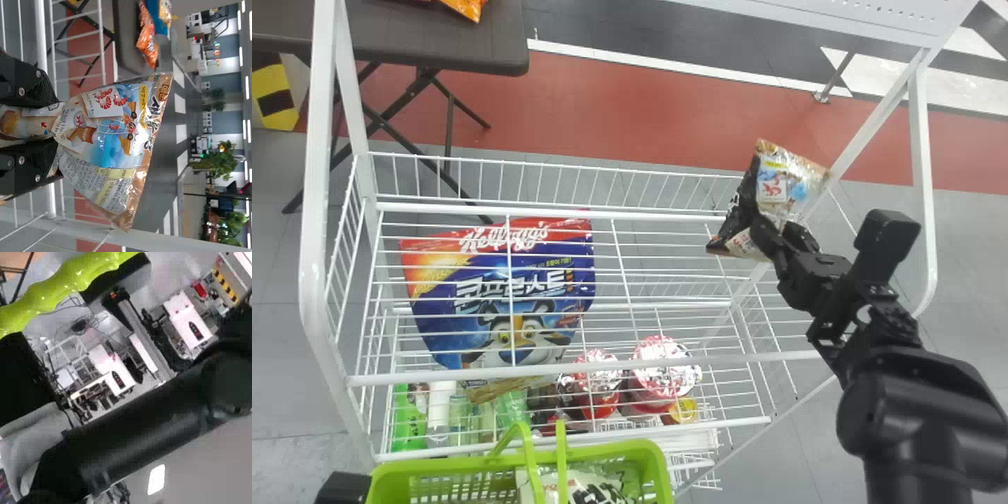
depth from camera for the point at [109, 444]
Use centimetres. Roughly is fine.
Roughly 39 cm.
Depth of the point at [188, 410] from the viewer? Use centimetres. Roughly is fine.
Roughly 40 cm.
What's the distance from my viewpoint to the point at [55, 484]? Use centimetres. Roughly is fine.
Roughly 39 cm.
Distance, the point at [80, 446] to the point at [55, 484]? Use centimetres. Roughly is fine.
Roughly 5 cm.
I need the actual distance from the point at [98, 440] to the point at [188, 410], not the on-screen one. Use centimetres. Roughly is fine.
Roughly 11 cm.
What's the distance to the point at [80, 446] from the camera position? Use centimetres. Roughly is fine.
Roughly 40 cm.
